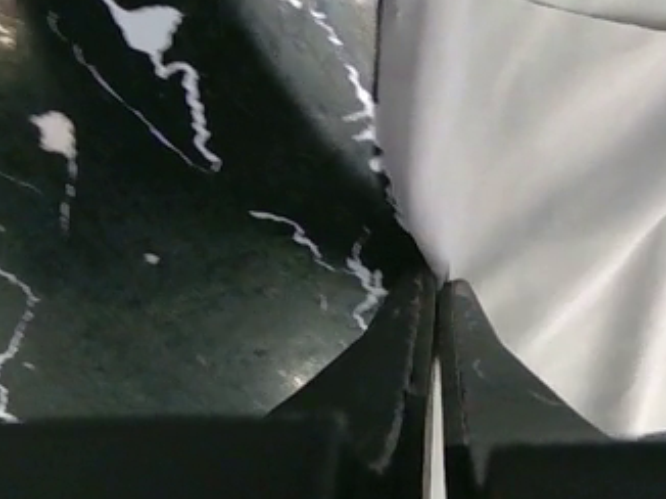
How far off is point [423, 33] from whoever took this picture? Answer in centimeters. 12.3
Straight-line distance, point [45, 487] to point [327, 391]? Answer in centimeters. 5.7
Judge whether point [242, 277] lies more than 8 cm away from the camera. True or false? true
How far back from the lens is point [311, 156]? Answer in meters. 0.134
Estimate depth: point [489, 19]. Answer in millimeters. 125
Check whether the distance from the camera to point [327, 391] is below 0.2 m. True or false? true
